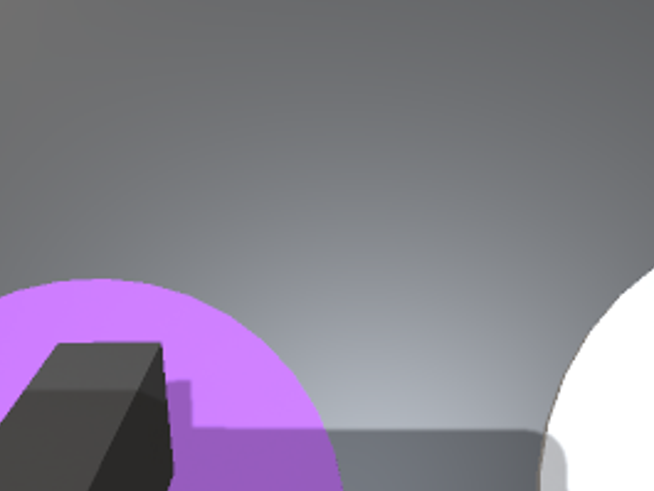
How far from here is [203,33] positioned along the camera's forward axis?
0.672 ft

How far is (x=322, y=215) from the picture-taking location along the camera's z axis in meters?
0.195

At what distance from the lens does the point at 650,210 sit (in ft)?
0.633

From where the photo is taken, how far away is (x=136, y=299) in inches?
7.39

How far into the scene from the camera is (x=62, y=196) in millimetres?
197
